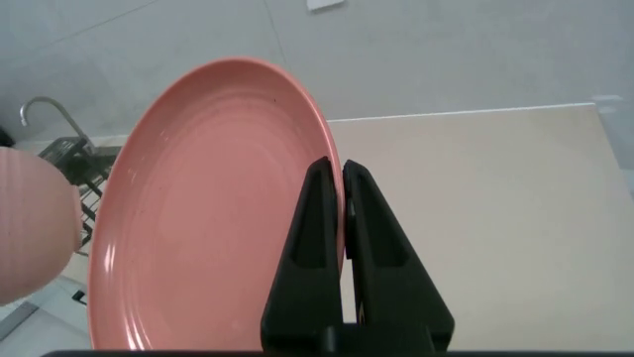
Tell me the distance from the camera to point (613,293). Roughly is fine. Answer: about 0.30 m
Which would the camera see as farther away: point (465,302) or point (428,93)? Answer: point (428,93)
Of the two, point (505,253) and point (413,309), which is closest to the camera? Answer: point (413,309)
